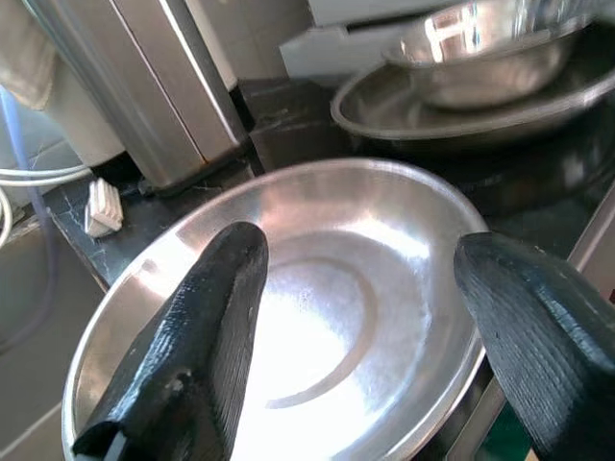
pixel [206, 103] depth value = 0.346 m
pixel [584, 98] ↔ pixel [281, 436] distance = 0.213 m
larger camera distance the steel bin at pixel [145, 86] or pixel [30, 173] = pixel [30, 173]
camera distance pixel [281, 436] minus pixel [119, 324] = -0.058 m
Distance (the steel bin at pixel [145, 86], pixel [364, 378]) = 0.292 m
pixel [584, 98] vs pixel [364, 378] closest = pixel [364, 378]
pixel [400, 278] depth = 0.185 m
